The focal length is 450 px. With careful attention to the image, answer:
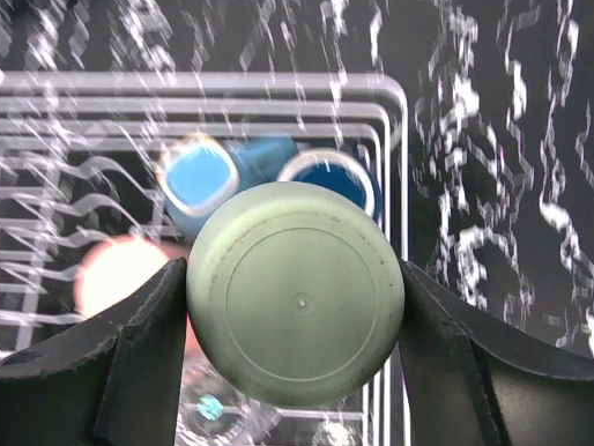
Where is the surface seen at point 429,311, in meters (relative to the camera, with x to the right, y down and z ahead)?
(0.030, 0.020, 0.104)

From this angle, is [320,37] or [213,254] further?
[320,37]

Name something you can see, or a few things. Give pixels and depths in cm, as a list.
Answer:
- upside-down pale green cup (297,292): 11.4 cm

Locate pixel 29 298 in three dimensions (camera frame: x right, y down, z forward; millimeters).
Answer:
(-254, 72, 430)

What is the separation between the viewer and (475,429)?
7.7 centimetres

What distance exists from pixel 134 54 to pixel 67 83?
3.02 inches

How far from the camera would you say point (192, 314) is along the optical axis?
0.396 feet

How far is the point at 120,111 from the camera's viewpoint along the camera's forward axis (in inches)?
18.16

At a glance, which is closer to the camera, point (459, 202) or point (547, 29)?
point (459, 202)

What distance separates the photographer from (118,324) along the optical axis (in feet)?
0.304

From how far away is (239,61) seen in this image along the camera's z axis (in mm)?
463

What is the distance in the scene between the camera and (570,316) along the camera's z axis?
0.392m

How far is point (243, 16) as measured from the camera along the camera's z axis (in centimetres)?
47.3

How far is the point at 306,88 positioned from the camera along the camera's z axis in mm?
452

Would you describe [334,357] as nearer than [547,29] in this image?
Yes

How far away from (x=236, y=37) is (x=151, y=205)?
0.195 m

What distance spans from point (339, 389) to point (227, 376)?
0.029 m

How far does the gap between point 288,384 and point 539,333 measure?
35.3 cm
